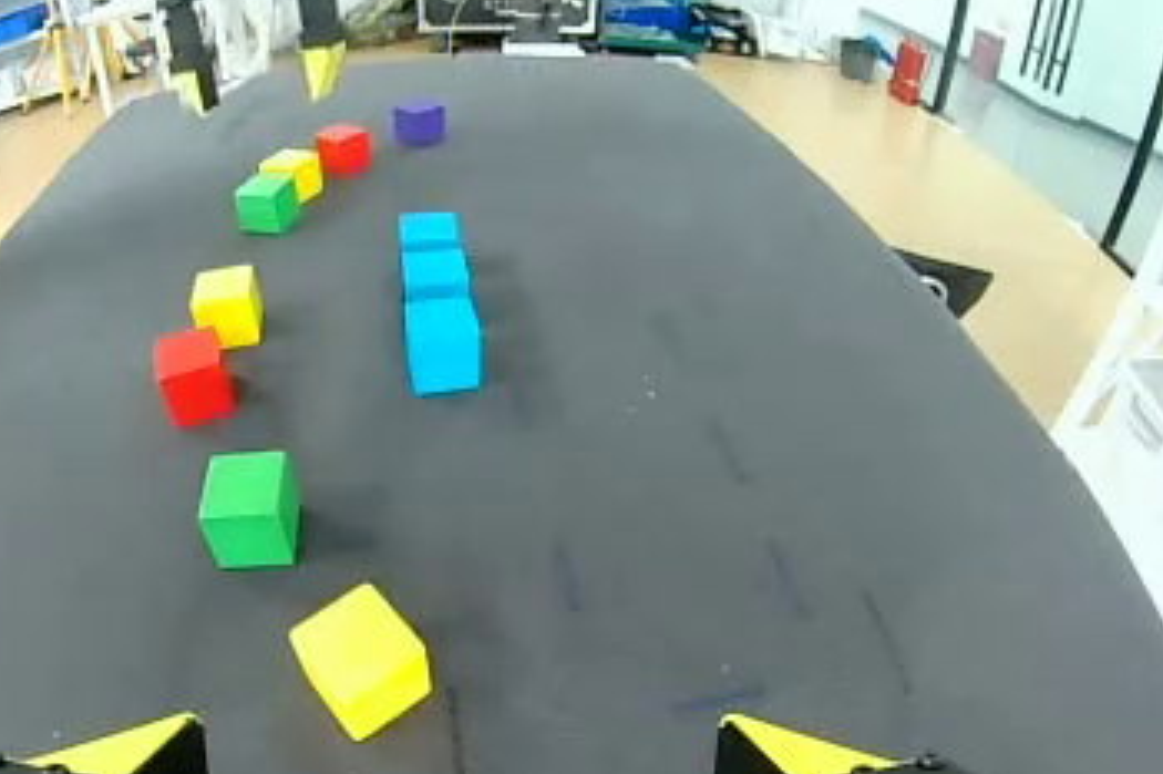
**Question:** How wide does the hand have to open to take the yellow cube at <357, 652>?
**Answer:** 3.2 centimetres

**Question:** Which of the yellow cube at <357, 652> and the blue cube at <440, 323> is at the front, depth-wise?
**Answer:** The yellow cube

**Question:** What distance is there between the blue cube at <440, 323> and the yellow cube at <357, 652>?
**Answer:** 15.9 centimetres

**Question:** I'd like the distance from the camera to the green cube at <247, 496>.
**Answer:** 23.3 centimetres

